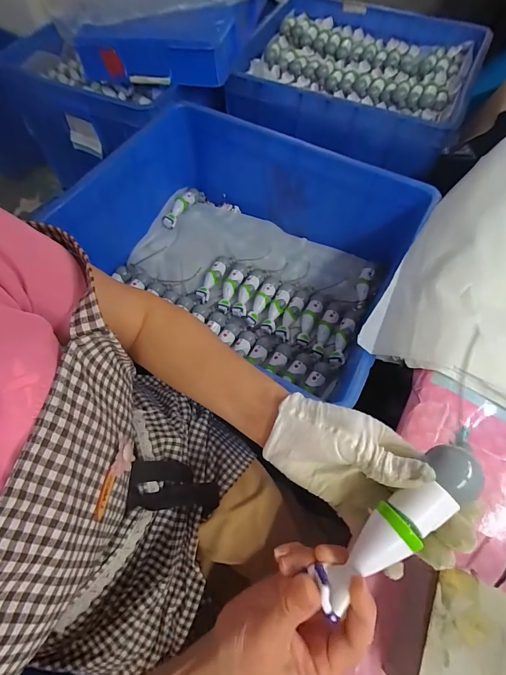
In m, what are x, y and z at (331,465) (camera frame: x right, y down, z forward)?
(0.060, 0.098, 0.260)

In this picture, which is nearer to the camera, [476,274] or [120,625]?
[120,625]

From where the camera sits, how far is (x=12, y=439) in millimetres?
199

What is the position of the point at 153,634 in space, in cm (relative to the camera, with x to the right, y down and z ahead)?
(-12.2, 36.3, 41.6)

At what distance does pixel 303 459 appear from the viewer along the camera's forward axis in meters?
0.26

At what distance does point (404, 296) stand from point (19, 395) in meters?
0.47

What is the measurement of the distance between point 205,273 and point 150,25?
1.921 ft

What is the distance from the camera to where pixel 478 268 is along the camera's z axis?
0.46 m

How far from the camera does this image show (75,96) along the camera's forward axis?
82.2cm

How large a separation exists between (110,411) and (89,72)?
97.1cm

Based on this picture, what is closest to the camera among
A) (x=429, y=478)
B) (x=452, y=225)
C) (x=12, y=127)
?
(x=429, y=478)

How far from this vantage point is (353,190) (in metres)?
0.71

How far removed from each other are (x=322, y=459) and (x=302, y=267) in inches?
24.36

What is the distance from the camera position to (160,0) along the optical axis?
2.668ft

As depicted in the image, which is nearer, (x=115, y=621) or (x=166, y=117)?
(x=115, y=621)

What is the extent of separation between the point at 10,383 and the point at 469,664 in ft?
1.16

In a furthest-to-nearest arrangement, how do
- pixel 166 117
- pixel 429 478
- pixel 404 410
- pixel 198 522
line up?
1. pixel 166 117
2. pixel 198 522
3. pixel 404 410
4. pixel 429 478

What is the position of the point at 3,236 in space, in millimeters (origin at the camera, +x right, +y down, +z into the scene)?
(-155, -63, 211)

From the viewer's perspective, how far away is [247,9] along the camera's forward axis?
840 mm

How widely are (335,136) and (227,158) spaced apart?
0.972 ft

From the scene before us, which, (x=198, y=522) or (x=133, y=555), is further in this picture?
(x=198, y=522)

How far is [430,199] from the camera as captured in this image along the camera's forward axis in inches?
24.08

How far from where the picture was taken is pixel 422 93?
885 millimetres
